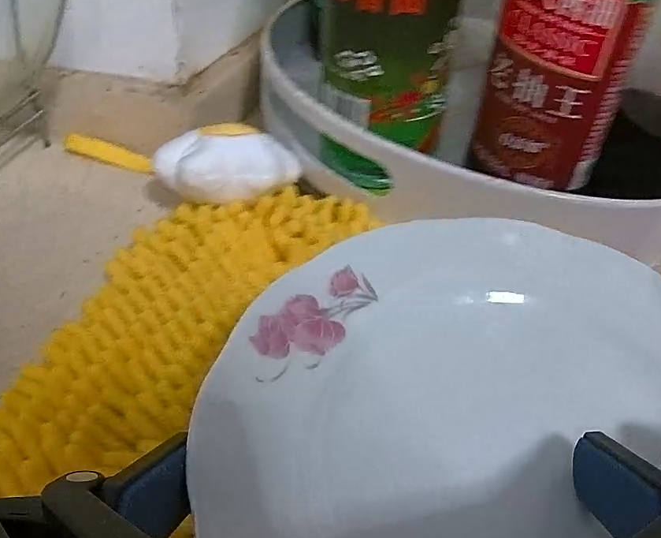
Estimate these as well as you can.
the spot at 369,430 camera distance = 0.139 meters
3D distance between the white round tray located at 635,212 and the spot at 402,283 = 0.131 meters
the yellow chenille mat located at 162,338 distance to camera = 0.210 meters
